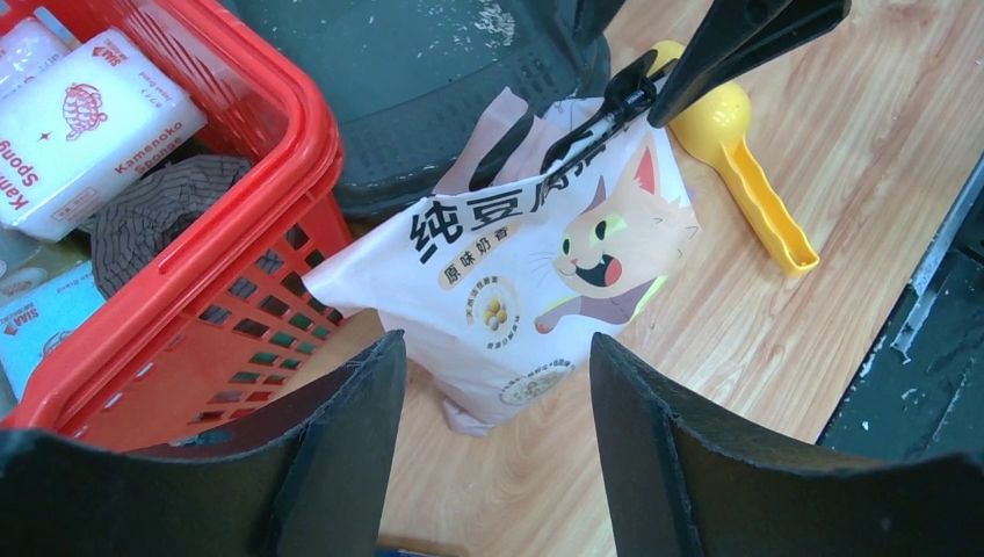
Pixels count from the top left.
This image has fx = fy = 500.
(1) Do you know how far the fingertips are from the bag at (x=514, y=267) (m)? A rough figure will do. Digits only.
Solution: 0.13
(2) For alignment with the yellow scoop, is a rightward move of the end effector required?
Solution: Yes.
